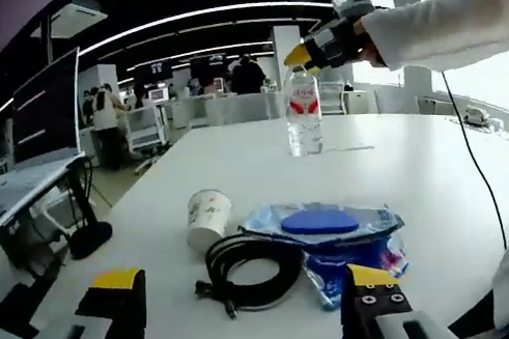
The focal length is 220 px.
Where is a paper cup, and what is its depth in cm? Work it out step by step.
Location: (207, 219)
Endpoints: (188, 222), (227, 224)
Size in pixels = √((227 − 188)² + (224 − 222)²) = 39 px
Physical size ≈ 5.5 cm
Depth = focal length × physical size / size in pixels = 220 × 5.5 / 39 = 31.0 cm
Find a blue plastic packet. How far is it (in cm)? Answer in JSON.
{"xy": [336, 238], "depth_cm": 23.0}
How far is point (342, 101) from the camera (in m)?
3.111
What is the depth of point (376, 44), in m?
0.228
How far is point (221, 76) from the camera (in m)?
3.300
